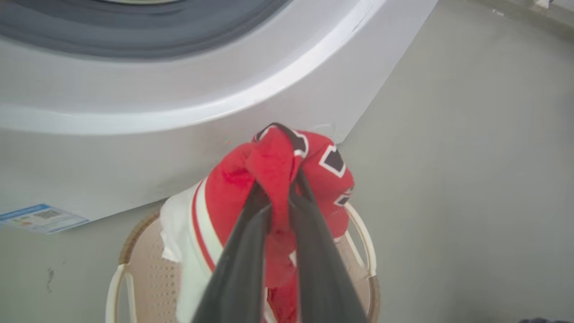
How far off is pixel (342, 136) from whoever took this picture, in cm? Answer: Around 47.9 cm.
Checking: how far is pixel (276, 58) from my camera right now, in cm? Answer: Maybe 25.6 cm.
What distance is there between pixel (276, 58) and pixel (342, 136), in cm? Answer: About 26.9 cm.
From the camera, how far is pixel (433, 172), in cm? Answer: Estimated at 53.7 cm.
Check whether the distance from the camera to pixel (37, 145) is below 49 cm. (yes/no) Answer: yes
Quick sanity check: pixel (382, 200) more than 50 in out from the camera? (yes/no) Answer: no
